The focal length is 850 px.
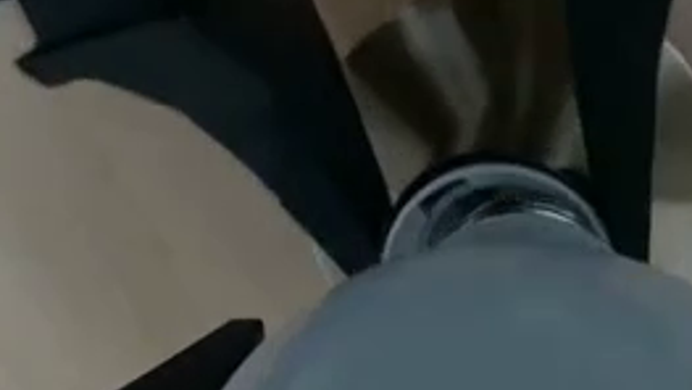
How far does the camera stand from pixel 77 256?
0.752 ft

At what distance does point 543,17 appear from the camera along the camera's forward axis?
18.3 cm

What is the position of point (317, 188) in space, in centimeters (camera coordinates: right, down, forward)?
(-0.4, -0.1, 13.6)

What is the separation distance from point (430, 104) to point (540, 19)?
3.0 cm

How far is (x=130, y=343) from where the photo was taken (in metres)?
0.232

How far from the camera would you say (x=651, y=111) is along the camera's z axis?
0.122 metres

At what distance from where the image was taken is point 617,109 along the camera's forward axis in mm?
122

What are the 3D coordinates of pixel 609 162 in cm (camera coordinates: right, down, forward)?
(4.0, -0.5, 12.7)

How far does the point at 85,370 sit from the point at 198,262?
4.7 cm

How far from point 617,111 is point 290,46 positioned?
51mm

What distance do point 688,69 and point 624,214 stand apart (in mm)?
70

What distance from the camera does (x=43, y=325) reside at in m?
0.236

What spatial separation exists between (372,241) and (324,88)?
0.026 metres

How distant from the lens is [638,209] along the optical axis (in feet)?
0.434

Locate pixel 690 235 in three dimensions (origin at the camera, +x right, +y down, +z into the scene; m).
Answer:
(0.080, 0.009, 0.192)

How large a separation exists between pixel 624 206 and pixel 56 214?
0.153 metres

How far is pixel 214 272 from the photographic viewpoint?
222 millimetres

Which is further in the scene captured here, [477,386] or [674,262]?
[674,262]

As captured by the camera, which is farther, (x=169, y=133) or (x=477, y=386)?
(x=169, y=133)

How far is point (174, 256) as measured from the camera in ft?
0.734
